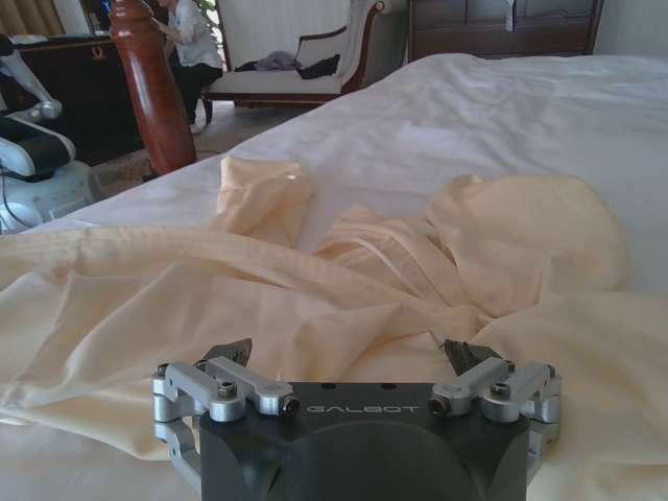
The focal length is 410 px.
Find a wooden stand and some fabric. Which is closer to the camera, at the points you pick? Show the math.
Wooden stand: pixel (136, 36), depth ≈ 72.5 cm
Fabric: pixel (200, 49), depth ≈ 351.9 cm
Compare the depths: 72.5 < 351.9
Closer to the camera: wooden stand
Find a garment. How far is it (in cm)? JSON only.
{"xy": [191, 78], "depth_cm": 347.3}
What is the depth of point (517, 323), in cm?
23.3
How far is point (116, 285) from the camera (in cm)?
27.8
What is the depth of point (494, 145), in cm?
59.2
